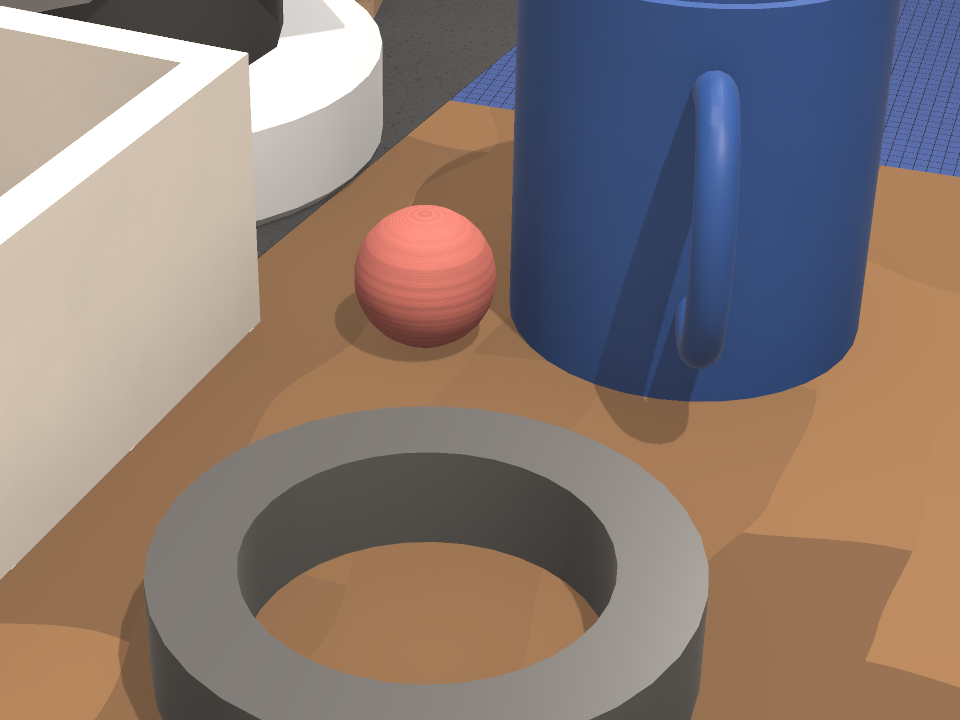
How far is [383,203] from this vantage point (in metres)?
0.60

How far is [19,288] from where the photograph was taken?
1.414ft

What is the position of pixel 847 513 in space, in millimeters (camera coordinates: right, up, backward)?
(83, -35, -475)

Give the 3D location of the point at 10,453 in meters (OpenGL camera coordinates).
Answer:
(-0.099, -0.020, -0.442)

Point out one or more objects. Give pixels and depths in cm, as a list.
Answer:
- ball (425,276): 51.0 cm

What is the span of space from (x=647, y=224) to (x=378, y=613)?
116 millimetres

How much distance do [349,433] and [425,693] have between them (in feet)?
0.29

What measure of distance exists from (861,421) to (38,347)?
0.648ft

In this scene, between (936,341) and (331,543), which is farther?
(936,341)

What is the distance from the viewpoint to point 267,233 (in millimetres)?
583

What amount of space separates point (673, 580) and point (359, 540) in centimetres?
7.9

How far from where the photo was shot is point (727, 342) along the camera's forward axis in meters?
0.51

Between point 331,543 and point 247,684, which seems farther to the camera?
point 331,543

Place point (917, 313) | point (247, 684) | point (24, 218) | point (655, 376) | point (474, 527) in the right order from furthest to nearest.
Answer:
point (917, 313) > point (655, 376) > point (474, 527) > point (24, 218) > point (247, 684)

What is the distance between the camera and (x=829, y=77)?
476 millimetres

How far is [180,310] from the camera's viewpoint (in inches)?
19.68

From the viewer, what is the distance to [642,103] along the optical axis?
0.48 metres

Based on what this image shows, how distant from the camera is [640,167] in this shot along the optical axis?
484 mm
